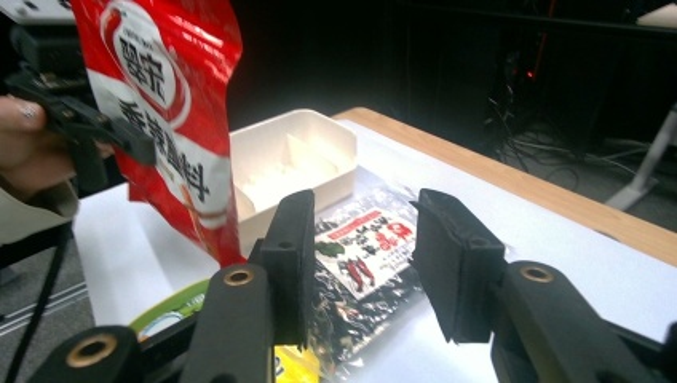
Prompt: Tell me how far it is between the tray at (296, 160) and the point at (53, 39).
Response: 32.6 cm

Prompt: Range to the point at (639, 147)?
Response: 168.1 cm

Prompt: Estimate depth: the tray at (296, 160).
Response: 54.1 cm

Prompt: Does the camera see the point at (142, 118) from a shorter distance than the point at (214, 74)? (Y/N)
Response: N

Prompt: I need to know if the point at (401, 147) is closer than 27 cm to the camera. (Y/N)
Response: N

